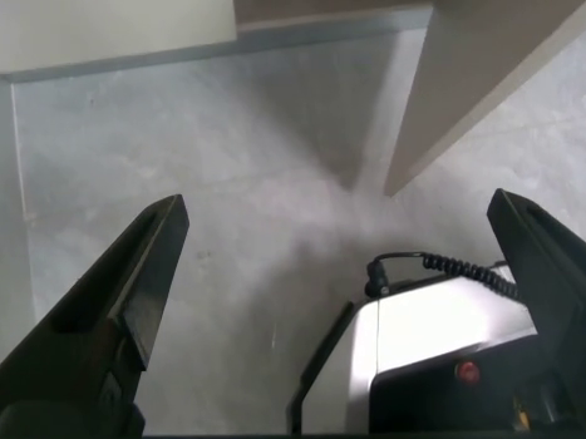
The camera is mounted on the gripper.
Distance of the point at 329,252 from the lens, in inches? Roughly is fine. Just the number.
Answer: 30
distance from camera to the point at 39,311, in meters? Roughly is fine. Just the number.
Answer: 0.69
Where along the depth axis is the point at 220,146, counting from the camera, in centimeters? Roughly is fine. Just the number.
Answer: 78
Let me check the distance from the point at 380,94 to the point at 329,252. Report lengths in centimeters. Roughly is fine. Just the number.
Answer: 34
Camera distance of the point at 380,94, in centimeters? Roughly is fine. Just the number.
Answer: 83
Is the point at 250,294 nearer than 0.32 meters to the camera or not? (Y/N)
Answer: N
